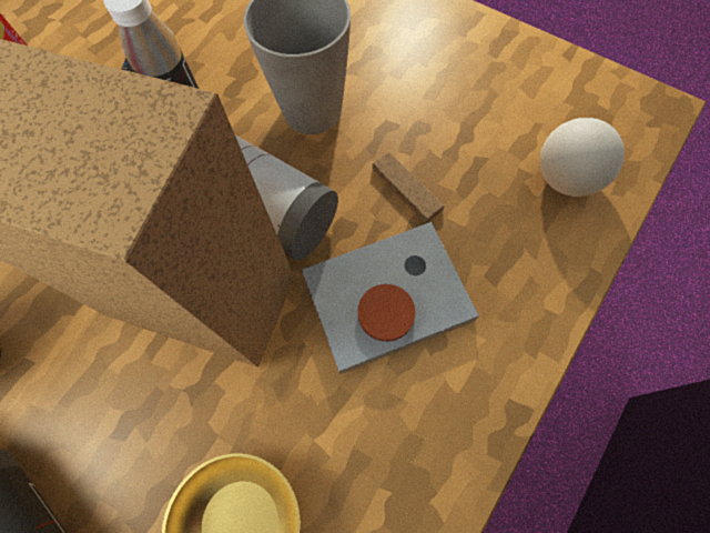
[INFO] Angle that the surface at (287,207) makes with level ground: 17°
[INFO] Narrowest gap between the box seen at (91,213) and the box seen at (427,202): 123 millimetres
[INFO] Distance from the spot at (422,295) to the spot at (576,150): 173 millimetres
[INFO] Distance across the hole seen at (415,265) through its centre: 19 millimetres
